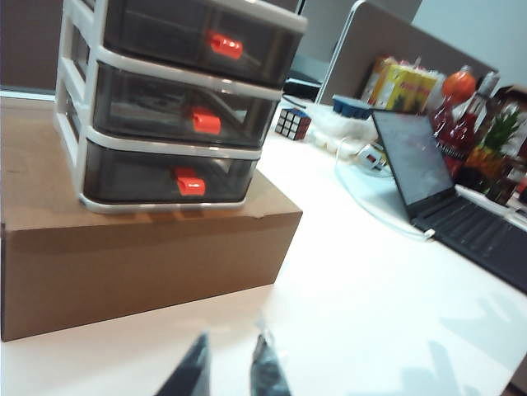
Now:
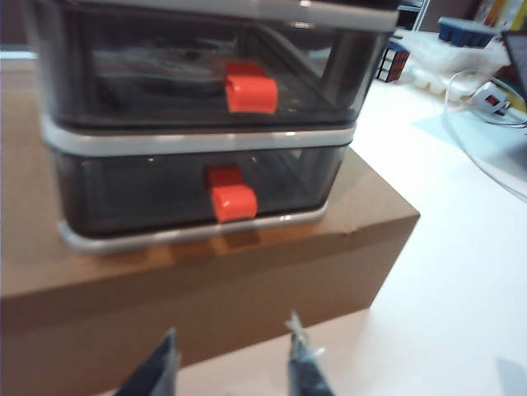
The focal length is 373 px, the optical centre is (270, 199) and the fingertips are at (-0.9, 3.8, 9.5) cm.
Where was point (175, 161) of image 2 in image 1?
[157, 160]
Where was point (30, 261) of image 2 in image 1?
[64, 213]
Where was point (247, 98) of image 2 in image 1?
[205, 126]
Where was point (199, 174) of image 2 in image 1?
[169, 171]
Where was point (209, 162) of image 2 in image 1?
[176, 165]
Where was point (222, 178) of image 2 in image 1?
[184, 173]
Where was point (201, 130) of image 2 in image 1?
[176, 142]
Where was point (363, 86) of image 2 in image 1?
[265, 129]
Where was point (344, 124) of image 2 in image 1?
[256, 148]
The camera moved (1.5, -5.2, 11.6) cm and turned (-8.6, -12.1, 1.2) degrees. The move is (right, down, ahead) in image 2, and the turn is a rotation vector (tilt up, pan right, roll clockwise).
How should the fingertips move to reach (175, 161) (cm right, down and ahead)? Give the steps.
In image 1: (157, 160)
Lens distortion: small
Without the rotation = (157, 160) rotated by (8.6, 12.1, -1.2) degrees = (236, 106)
Parallax in x = 236 - 175 = 61 px
Pixels from centre = 236 - 270 = -34 px
Depth = (focal length * move right - pixels from centre * move ahead) / parallax = (373 * 1.5 - (-34) * 11.6) / 61 = (559.5 - (-394.4)) / 61 = 953.9 / 61 = 15.6 cm
Right of the camera = (x - centre x) * depth / focal length = (175 - 270) * 15.6 / 373 = -4.0 cm
Down from the camera = (y - centre y) * depth / focal length = (161 - 199) * 15.6 / 373 = -1.6 cm
From the fingertips = (right, down, depth) - fingertips = (-4.0, -1.6, 15.6) - (-0.9, 3.8, 9.5) = (-3.1, -5.4, 6.1) cm
Is that point where the fingertips would close? no
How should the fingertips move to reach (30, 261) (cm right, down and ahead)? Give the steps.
In image 1: (64, 213)
Lens distortion: small
Without the rotation = (64, 213) rotated by (8.6, 12.1, -1.2) degrees = (156, 161)
Parallax in x = 156 - 30 = 126 px
Pixels from centre = 156 - 270 = -114 px
Depth = (focal length * move right - pixels from centre * move ahead) / parallax = (373 * 1.5 - (-114) * 11.6) / 126 = (559.5 - (-1322.4)) / 126 = 1881.9 / 126 = 14.9 cm
Right of the camera = (x - centre x) * depth / focal length = (30 - 270) * 14.9 / 373 = -9.6 cm
Down from the camera = (y - centre y) * depth / focal length = (261 - 199) * 14.9 / 373 = 2.5 cm
From the fingertips = (right, down, depth) - fingertips = (-9.6, 2.5, 14.9) - (-0.9, 3.8, 9.5) = (-8.7, -1.3, 5.4) cm
Is that point where the fingertips would close? no
